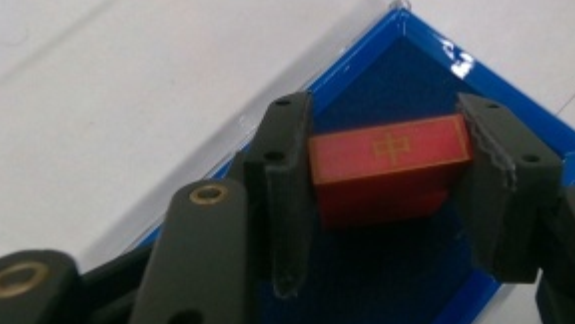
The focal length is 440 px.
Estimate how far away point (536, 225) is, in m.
0.08
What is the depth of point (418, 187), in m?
0.10
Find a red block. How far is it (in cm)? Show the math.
Position in the image: (386, 169)
Endpoints: (313, 184), (469, 161)
Size in pixels = sqrt((469 - 313)^2 + (184 - 161)^2) = 158 px
Actual size ≈ 3.5 cm
Distance from the camera = focal length * actual size / size in pixels = 440 * 3.5 / 158 = 9.7 cm
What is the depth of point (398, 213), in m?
0.12
